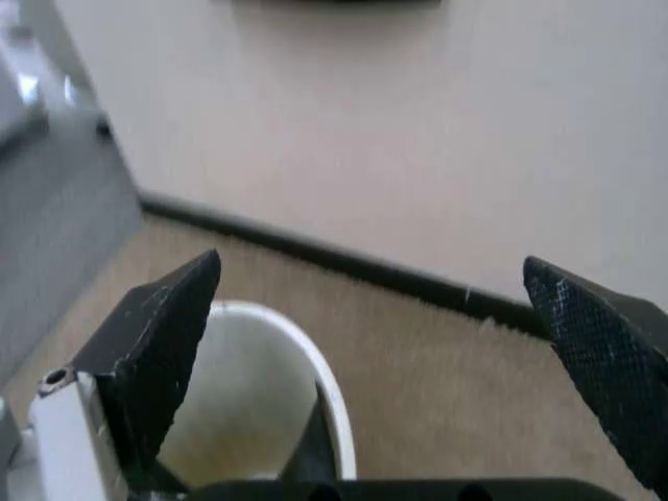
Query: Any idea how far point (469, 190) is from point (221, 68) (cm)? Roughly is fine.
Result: 42 centimeters
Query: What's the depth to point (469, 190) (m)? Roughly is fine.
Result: 0.50 meters
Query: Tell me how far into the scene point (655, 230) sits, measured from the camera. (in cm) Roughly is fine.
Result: 43 centimeters
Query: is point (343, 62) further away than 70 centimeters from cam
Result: no
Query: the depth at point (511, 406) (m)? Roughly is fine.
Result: 0.54 meters
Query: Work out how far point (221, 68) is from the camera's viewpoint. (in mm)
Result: 556 millimeters
